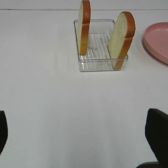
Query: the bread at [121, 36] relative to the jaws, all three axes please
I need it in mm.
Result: Right 119mm; up 10mm; forward 341mm
